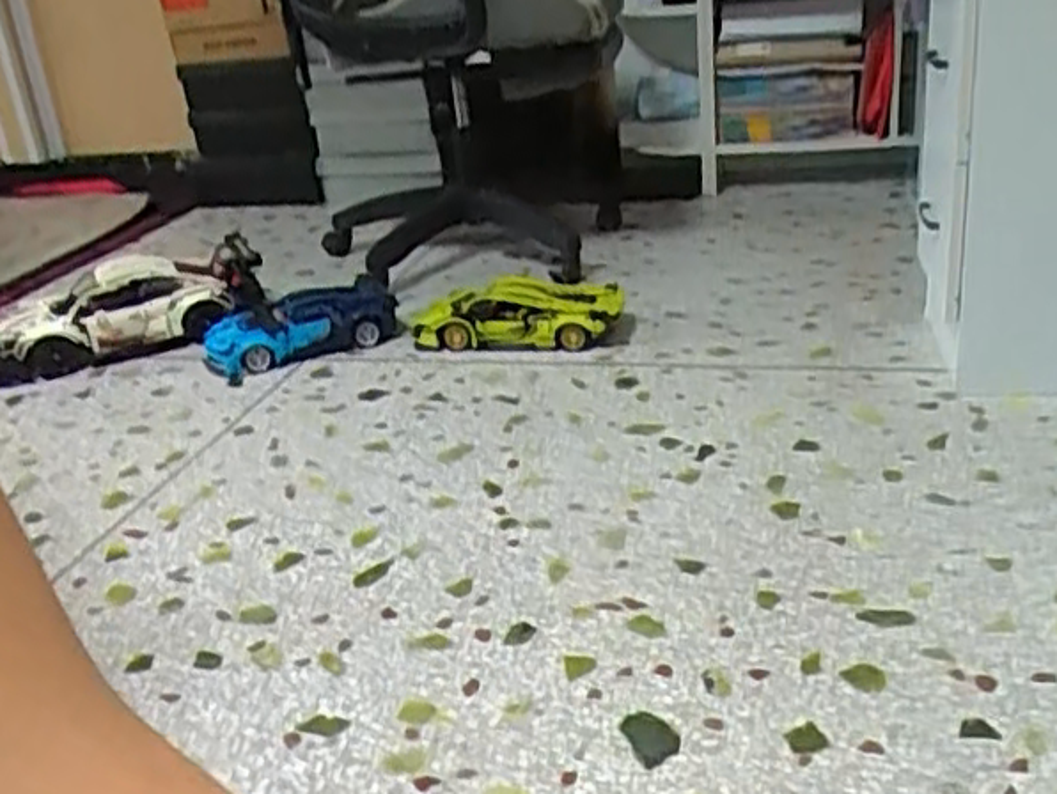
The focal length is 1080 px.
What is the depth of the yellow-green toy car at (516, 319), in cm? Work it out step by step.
Edges: (413, 315), (621, 316)
True size ≈ 34.1 cm
Size in the image = √((621 − 413)² + (316 − 315)²) = 208 px
Distance = focal length × true size ÷ size in the image = 1080 × 34.1 ÷ 208 = 177.1 cm
